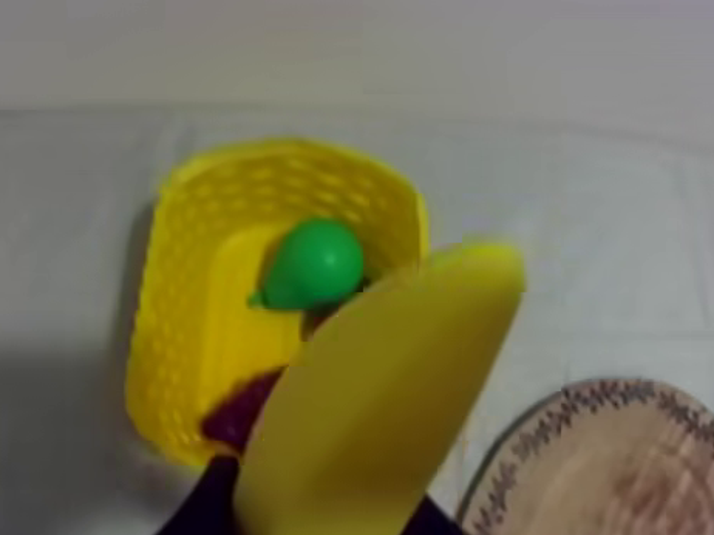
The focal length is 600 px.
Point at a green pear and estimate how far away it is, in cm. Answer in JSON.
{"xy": [314, 262], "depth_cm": 46.1}
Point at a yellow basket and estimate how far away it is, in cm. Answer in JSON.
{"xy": [175, 328], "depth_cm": 45.9}
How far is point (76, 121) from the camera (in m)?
0.589
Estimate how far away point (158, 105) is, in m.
0.588
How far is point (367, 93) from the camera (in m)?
0.556
